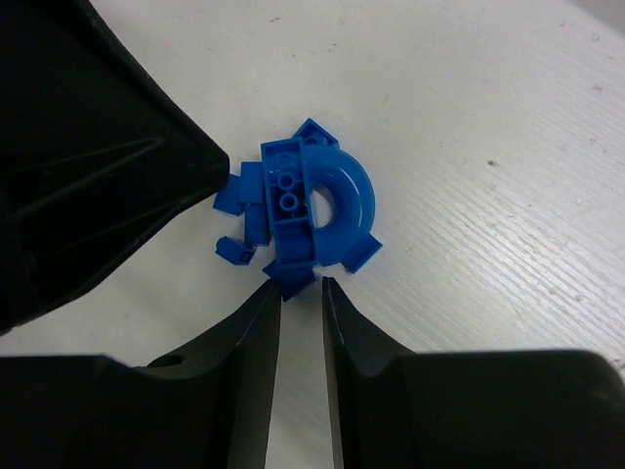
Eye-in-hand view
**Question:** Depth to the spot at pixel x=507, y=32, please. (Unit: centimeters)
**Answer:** about 15.3 centimeters

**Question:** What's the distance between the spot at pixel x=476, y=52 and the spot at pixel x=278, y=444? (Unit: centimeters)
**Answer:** about 17.7 centimeters

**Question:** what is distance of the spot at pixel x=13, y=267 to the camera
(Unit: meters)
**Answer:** about 0.070 meters

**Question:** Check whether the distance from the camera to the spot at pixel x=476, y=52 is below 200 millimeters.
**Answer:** yes

